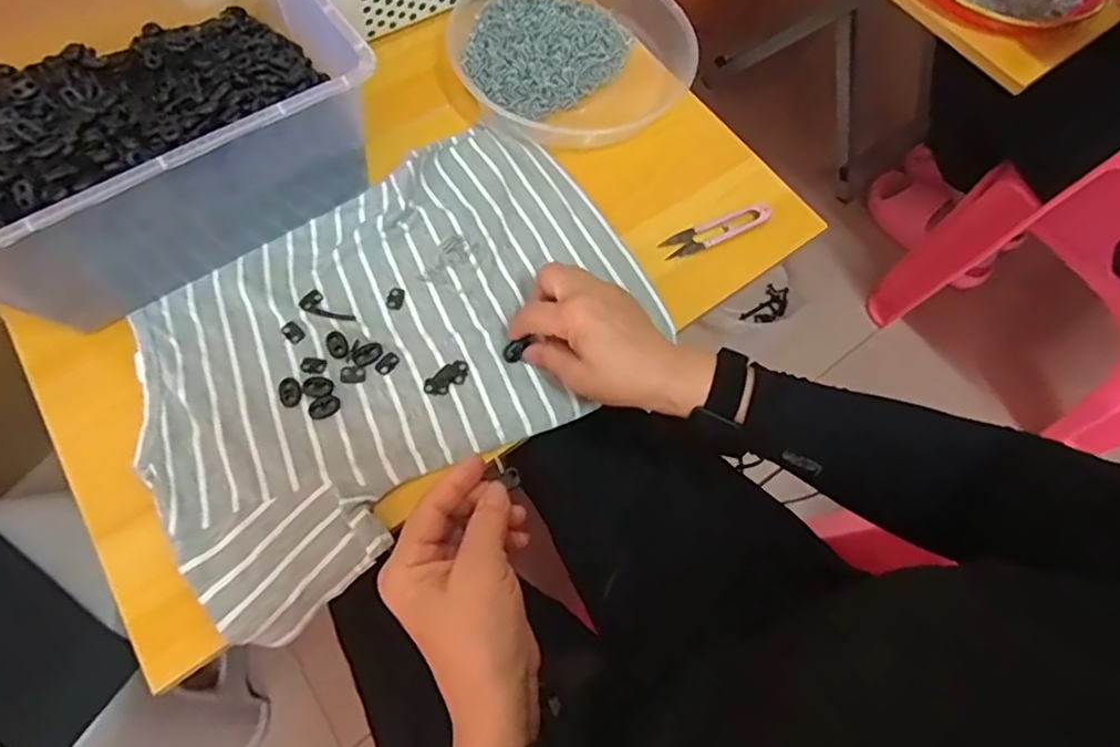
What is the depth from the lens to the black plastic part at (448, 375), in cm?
49.7
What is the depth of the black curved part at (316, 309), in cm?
51.7
